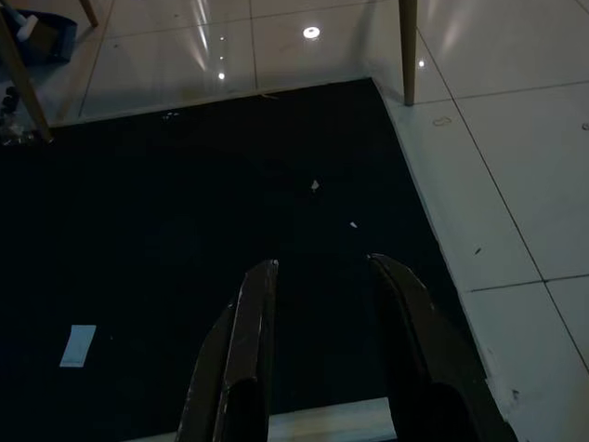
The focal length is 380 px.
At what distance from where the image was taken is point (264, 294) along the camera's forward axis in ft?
0.26

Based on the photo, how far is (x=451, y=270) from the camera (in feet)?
2.73

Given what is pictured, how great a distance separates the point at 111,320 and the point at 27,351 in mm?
191

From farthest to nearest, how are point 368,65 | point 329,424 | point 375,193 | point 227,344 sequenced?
point 368,65 → point 375,193 → point 329,424 → point 227,344

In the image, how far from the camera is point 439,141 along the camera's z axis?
1.01 m

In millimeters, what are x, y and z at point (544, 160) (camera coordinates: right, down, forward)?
(633, -153, 951)

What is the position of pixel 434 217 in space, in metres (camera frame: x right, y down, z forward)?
(0.333, -0.010, 0.900)

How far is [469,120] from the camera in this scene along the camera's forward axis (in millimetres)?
1041

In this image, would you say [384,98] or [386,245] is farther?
[384,98]

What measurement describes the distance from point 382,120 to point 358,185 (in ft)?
0.78

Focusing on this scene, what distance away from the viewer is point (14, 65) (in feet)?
3.17

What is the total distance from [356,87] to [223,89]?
42.1 cm

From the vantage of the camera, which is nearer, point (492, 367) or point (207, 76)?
point (492, 367)

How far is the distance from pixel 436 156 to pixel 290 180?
387mm

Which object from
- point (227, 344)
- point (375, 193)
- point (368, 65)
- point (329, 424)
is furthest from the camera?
point (368, 65)

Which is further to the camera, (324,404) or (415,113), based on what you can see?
(415,113)

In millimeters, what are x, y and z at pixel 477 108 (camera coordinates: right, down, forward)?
(516, -318, 1060)

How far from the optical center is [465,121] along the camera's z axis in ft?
3.41

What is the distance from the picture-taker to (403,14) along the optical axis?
2.975ft

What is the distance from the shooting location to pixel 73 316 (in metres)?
0.86

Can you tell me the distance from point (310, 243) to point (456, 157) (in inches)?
17.78

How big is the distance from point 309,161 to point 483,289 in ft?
1.69

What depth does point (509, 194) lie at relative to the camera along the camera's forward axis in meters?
0.92
